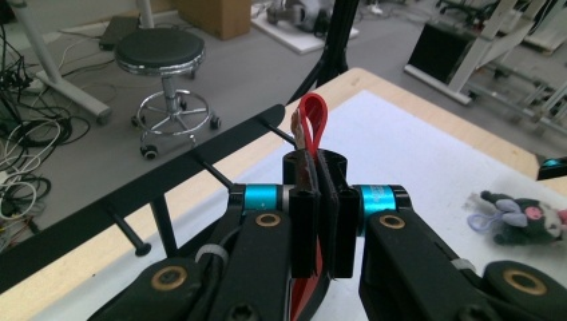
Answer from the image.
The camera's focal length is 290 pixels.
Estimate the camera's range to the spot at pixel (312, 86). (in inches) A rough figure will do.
About 59 inches
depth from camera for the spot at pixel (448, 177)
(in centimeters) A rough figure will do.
About 50 centimeters
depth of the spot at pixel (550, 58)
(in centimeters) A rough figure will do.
About 262 centimeters
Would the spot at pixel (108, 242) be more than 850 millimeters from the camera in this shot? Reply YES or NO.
NO
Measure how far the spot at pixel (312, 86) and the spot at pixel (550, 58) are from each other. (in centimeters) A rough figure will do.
About 259 centimeters
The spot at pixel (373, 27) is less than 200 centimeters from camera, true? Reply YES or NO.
NO
